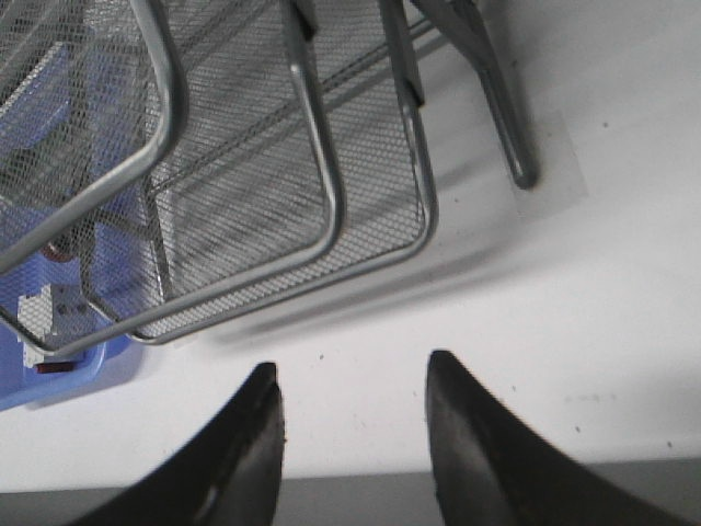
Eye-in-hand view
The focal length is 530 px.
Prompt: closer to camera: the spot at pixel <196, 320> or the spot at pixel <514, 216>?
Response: The spot at pixel <514, 216>.

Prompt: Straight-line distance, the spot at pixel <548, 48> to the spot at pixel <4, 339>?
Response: About 551 mm.

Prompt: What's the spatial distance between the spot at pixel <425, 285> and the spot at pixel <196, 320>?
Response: About 129 mm.

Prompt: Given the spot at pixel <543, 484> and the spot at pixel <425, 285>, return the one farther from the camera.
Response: The spot at pixel <425, 285>.

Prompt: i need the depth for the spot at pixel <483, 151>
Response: About 248 mm.

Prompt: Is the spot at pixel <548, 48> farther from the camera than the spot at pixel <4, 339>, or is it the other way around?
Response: The spot at pixel <4, 339>.

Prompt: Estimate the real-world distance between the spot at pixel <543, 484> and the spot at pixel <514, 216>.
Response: About 180 mm.

